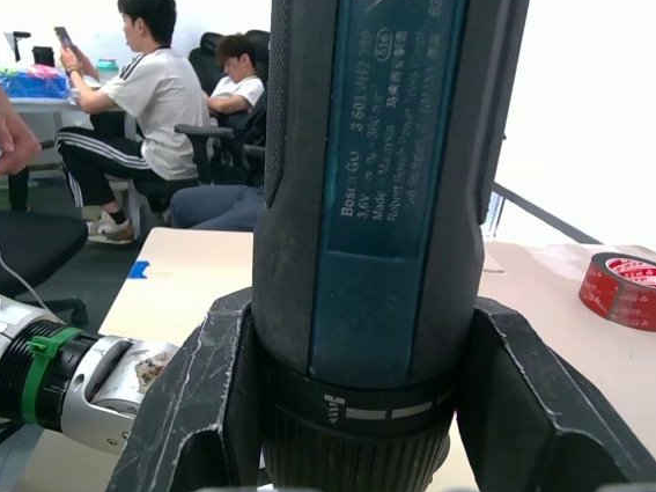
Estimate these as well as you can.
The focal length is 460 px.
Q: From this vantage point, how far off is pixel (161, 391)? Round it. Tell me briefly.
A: Roughly 6 cm.
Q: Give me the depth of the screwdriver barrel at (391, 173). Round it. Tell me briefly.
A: 6 cm.
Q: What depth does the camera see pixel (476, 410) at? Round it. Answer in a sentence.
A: Its depth is about 7 cm.
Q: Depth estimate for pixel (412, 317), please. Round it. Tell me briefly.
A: Somewhere near 7 cm.
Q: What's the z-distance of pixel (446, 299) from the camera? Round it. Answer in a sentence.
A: Its depth is about 7 cm.
